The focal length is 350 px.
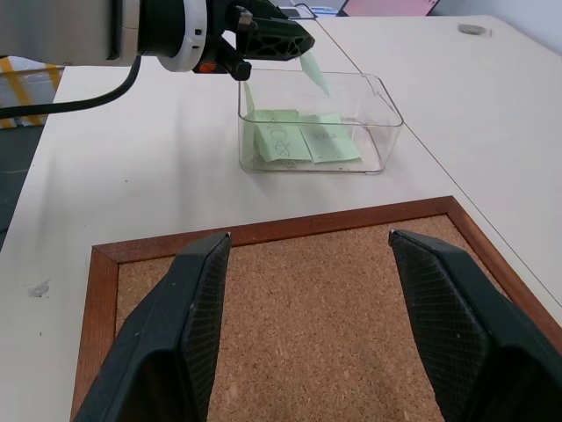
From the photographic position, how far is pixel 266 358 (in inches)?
7.86

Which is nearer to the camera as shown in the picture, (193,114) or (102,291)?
(102,291)

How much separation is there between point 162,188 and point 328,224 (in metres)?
0.151

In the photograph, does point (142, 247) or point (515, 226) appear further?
point (515, 226)

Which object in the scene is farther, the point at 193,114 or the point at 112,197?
the point at 193,114

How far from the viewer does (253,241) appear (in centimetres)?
25.9

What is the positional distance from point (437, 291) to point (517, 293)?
0.216m

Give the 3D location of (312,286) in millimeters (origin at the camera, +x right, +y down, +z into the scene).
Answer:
(25, 50, 236)

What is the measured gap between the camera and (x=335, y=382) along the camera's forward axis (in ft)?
0.626

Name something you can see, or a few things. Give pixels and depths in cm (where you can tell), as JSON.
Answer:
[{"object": "green note", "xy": [313, 74], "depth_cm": 32.3}, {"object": "clear box", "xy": [385, 124]}]

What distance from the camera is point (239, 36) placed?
0.762 feet

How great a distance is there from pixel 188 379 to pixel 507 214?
0.339m

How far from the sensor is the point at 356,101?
0.401 m

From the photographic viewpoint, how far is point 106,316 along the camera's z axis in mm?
213

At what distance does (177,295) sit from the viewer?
0.218 ft

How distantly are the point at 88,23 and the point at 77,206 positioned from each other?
0.161m

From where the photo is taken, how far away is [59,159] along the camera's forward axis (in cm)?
32.9

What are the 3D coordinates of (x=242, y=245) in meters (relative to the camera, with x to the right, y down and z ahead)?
(-0.024, 0.025, 0.258)
